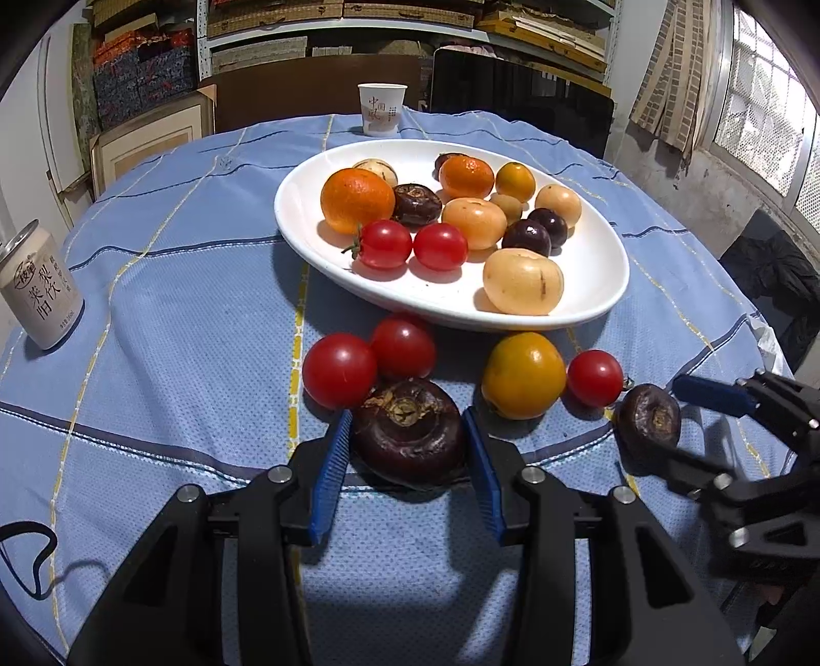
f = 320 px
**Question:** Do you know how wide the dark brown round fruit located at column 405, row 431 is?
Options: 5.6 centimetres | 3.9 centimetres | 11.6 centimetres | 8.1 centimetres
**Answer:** 3.9 centimetres

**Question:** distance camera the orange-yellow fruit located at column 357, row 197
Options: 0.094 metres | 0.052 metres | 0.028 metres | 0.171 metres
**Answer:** 0.171 metres

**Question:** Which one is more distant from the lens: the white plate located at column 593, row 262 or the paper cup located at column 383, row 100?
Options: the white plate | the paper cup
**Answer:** the paper cup

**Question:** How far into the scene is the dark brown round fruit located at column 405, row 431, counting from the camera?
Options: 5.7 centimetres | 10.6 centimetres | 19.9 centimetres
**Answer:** 10.6 centimetres

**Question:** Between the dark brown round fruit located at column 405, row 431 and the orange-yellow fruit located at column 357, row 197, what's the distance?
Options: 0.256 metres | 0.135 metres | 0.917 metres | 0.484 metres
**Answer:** 0.135 metres

